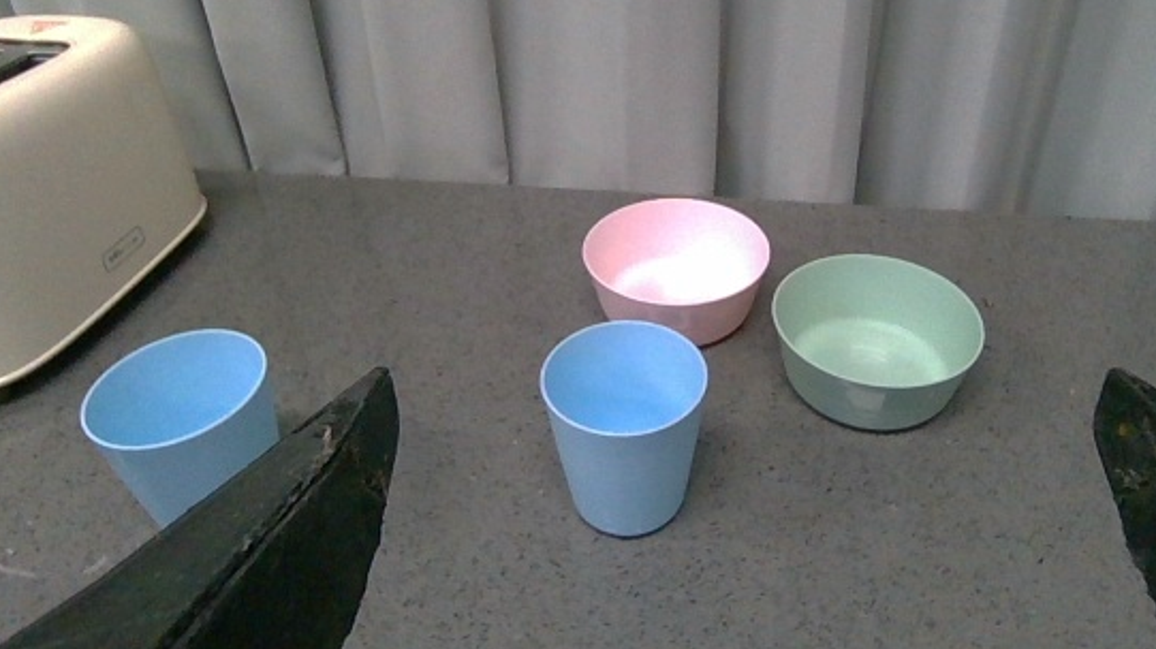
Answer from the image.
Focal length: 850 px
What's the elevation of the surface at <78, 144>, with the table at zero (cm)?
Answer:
11.7
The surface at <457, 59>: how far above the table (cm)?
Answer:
11.5
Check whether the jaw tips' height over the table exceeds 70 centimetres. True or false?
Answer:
false
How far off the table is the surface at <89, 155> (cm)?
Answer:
10.8
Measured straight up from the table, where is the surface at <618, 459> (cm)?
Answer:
6.5
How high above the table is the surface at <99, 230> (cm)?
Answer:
6.0
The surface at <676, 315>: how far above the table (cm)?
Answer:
3.6
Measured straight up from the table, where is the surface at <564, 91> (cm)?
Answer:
8.4
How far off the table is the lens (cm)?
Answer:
35.3
